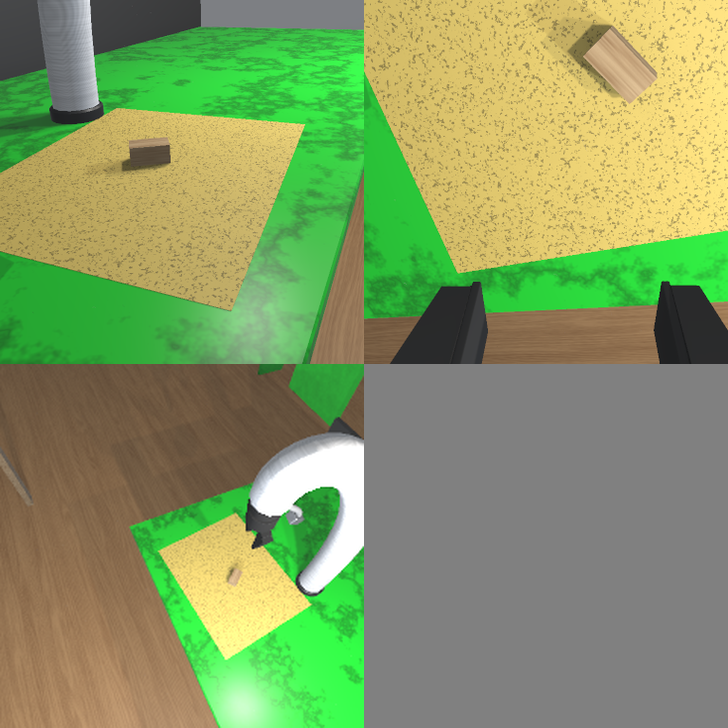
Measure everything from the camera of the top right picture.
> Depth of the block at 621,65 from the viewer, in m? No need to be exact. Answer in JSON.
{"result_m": 0.31}
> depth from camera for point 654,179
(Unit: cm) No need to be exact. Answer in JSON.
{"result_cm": 37}
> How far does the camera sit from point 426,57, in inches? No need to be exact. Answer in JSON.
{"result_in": 15}
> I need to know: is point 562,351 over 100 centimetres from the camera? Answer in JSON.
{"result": true}
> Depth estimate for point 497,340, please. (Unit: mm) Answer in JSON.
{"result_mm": 1603}
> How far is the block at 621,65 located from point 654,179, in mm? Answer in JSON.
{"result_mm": 110}
